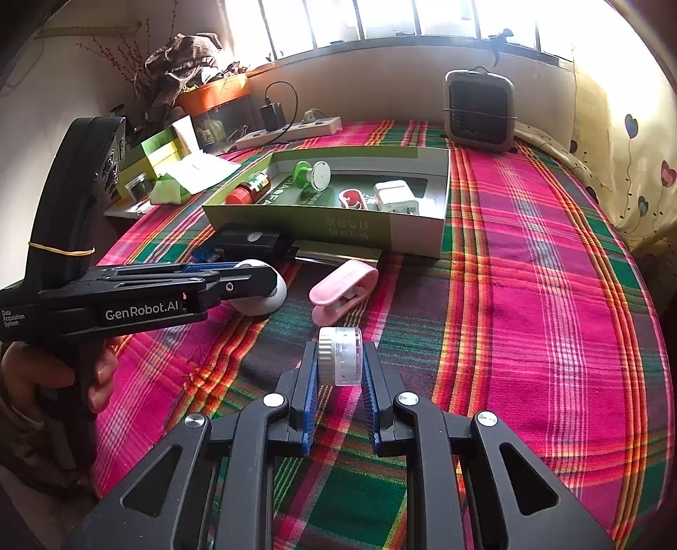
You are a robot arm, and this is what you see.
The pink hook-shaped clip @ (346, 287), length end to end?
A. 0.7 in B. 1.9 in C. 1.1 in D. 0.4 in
B
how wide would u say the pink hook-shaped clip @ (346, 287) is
1.0 in
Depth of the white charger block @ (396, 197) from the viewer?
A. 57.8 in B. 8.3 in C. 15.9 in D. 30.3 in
B
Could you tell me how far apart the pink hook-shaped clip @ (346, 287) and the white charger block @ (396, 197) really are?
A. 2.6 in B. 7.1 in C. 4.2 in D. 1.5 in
C
